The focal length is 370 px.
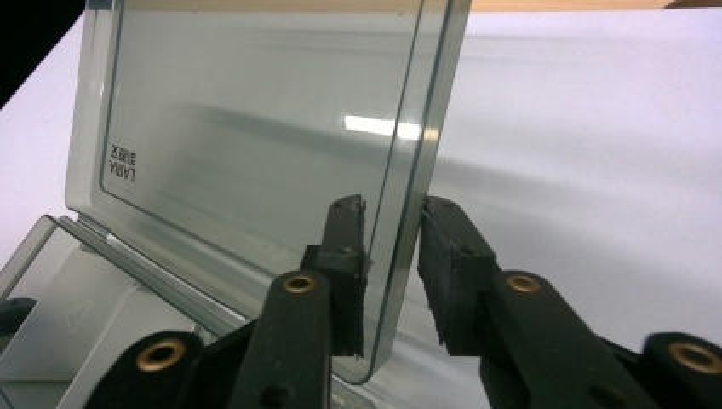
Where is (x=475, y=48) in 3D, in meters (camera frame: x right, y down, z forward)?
(0.058, -0.078, 0.185)

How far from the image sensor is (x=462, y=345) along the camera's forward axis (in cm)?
7.6

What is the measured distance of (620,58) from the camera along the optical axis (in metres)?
0.153

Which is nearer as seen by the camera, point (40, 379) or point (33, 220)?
point (40, 379)

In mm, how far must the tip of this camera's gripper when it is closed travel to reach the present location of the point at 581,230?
73

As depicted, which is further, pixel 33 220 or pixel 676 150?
pixel 33 220

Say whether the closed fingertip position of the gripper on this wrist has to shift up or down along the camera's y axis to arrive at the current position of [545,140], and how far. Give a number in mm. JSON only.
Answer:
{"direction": "up", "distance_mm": 32}

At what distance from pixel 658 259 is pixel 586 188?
0.032 m

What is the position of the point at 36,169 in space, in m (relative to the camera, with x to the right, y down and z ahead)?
(-0.266, -0.028, 0.301)

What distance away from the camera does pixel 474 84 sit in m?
0.176

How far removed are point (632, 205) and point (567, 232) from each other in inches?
0.91

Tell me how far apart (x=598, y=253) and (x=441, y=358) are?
6.6 centimetres

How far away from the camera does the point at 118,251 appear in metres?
0.163

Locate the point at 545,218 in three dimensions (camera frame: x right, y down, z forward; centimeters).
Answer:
(7.0, 0.6, 13.9)

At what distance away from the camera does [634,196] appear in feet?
0.427

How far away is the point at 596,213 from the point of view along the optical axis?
0.435 ft

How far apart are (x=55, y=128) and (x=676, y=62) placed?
42.8 centimetres

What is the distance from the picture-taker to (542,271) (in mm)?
131

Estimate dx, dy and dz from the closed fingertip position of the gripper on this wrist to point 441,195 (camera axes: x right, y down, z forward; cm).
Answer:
(2.6, -1.0, 4.6)

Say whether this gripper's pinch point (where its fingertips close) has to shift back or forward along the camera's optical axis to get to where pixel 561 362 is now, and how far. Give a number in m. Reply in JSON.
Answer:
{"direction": "back", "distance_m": 0.063}

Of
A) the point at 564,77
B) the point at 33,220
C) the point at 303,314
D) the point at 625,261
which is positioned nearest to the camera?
the point at 303,314

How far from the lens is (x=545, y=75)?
6.44 inches

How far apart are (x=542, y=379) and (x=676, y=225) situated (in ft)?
0.364

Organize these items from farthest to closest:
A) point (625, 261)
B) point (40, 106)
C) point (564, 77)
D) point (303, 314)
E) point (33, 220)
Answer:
1. point (40, 106)
2. point (33, 220)
3. point (564, 77)
4. point (625, 261)
5. point (303, 314)

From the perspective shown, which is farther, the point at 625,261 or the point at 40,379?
the point at 40,379

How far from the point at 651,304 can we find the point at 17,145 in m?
0.464

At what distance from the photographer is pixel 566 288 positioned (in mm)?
126
